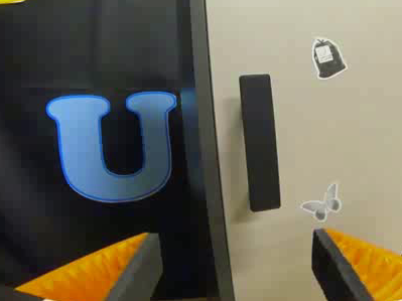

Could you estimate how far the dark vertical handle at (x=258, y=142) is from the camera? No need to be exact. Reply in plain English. The distance from the camera to the dark vertical handle at (x=258, y=142) comes out to 30cm.
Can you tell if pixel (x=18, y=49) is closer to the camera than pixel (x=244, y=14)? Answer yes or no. no
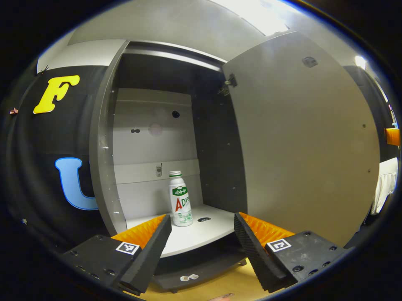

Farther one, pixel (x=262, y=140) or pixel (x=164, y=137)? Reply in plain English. Between pixel (x=262, y=140) and pixel (x=164, y=137), the greater distance from the camera belongs to pixel (x=164, y=137).
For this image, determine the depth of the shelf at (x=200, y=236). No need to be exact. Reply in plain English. The shelf at (x=200, y=236) sits 29cm from the camera.
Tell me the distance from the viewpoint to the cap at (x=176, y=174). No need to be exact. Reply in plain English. The estimated depth of the cap at (x=176, y=174) from the camera is 39cm.
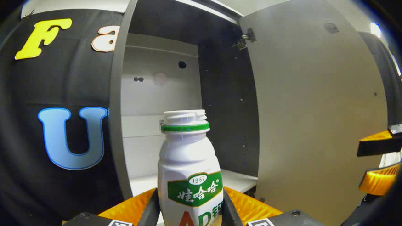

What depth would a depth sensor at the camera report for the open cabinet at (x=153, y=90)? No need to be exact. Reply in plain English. The depth at the open cabinet at (x=153, y=90) is 48cm.
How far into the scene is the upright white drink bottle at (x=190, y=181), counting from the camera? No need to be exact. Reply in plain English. The camera is separated from the upright white drink bottle at (x=190, y=181) by 9cm.
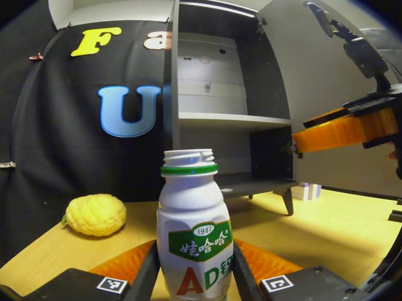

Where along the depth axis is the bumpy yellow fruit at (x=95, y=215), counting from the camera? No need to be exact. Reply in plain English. The estimated depth of the bumpy yellow fruit at (x=95, y=215) from the camera is 34cm.
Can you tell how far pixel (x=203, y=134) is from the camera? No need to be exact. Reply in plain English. The range from the camera to pixel (x=203, y=134) is 65cm.
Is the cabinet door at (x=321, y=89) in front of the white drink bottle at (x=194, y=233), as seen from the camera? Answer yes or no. no
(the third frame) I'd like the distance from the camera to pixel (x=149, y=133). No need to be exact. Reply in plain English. From the lens, pixel (x=149, y=133) is about 45cm away.
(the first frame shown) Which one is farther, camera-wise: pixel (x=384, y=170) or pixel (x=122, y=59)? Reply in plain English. Comparing pixel (x=384, y=170) with pixel (x=122, y=59), the object at greater depth is pixel (x=122, y=59).
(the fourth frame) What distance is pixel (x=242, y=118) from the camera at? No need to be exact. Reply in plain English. By my estimate, pixel (x=242, y=118) is 40cm from the camera.
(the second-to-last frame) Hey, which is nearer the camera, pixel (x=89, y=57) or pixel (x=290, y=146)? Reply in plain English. Looking at pixel (x=89, y=57) and pixel (x=290, y=146), what sits nearer the lens is pixel (x=290, y=146).
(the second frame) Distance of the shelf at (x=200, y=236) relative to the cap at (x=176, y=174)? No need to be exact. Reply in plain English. A string stretched from the cap at (x=176, y=174) to the shelf at (x=200, y=236) would measure 22cm.
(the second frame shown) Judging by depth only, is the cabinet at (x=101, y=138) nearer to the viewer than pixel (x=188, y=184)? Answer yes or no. yes
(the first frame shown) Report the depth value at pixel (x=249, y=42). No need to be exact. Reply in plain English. Looking through the camera, pixel (x=249, y=42) is about 32cm away.
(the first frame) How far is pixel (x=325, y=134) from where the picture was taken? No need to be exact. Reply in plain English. The camera sees pixel (x=325, y=134) at a depth of 33cm.
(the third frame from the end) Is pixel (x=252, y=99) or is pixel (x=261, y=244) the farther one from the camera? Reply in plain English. Between pixel (x=252, y=99) and pixel (x=261, y=244), the one lying at greater depth is pixel (x=252, y=99).
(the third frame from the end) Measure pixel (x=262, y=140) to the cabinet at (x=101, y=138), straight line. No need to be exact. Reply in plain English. The distance separating pixel (x=262, y=140) and the cabinet at (x=101, y=138) is roughly 37cm.
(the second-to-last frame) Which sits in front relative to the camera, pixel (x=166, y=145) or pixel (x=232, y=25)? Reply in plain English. Comparing pixel (x=166, y=145) with pixel (x=232, y=25), the nearer to the camera is pixel (x=166, y=145).
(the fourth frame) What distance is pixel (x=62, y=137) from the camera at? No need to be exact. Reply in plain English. From the lens, pixel (x=62, y=137) is about 62cm away.
